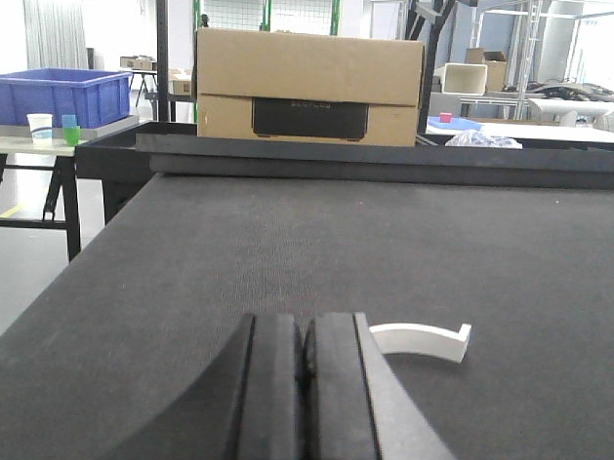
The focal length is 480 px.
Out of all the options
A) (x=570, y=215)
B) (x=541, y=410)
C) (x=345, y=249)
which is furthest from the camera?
(x=570, y=215)

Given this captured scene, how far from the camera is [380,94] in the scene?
3.213ft

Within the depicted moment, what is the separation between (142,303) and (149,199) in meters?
0.375

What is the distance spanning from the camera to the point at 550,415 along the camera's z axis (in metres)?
0.365

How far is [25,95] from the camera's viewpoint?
1.431 meters

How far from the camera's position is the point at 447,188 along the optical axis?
3.261 ft

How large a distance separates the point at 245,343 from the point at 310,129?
91.9 cm

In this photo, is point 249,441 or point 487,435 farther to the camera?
point 487,435

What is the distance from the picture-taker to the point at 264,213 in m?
0.769

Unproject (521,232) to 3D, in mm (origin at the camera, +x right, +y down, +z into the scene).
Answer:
(332, 3, 762)

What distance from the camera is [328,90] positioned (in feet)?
3.172

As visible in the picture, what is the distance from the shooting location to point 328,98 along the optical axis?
0.971 metres

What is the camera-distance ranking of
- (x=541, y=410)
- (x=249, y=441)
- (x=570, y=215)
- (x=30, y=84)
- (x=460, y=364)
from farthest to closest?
1. (x=30, y=84)
2. (x=570, y=215)
3. (x=460, y=364)
4. (x=541, y=410)
5. (x=249, y=441)

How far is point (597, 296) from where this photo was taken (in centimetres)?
56.1

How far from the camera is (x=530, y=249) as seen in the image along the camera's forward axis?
692 mm

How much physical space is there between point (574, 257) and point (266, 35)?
689mm

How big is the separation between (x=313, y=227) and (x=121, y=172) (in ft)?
2.705

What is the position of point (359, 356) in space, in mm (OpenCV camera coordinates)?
(10, 25, 96)

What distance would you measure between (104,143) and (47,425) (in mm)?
1240

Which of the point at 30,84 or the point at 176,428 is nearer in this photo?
the point at 176,428

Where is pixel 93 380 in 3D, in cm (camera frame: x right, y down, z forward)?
(-16.1, 11.4, 36.8)

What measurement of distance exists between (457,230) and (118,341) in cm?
52.1

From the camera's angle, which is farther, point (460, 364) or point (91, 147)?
point (91, 147)
